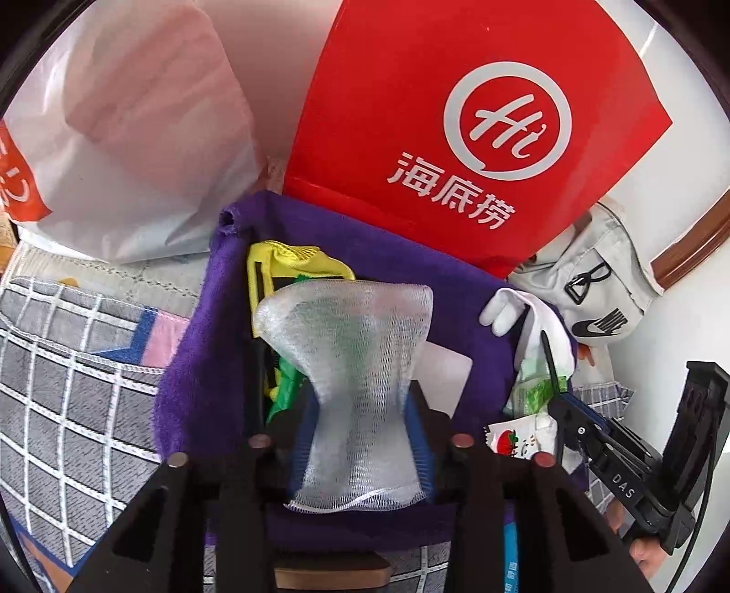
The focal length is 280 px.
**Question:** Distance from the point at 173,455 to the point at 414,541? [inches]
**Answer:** 5.2 inches

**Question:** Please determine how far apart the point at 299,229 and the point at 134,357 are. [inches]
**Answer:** 5.6 inches

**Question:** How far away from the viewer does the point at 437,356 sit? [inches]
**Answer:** 6.0 inches

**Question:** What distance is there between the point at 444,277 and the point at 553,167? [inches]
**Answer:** 5.1 inches

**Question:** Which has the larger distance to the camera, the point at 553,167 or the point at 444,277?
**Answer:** The point at 444,277

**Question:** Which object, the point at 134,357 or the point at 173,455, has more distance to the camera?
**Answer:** The point at 134,357

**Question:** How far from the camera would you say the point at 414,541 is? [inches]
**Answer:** 4.7 inches

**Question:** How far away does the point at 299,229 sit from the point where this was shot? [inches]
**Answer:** 7.4 inches

